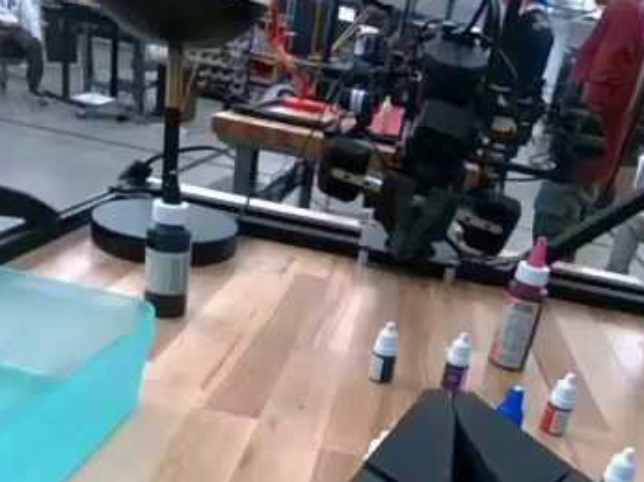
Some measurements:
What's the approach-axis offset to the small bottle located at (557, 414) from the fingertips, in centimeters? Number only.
27.1

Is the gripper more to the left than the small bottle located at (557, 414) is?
Yes.

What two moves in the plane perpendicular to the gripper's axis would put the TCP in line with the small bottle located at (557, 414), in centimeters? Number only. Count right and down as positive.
[9.5, 14.9]

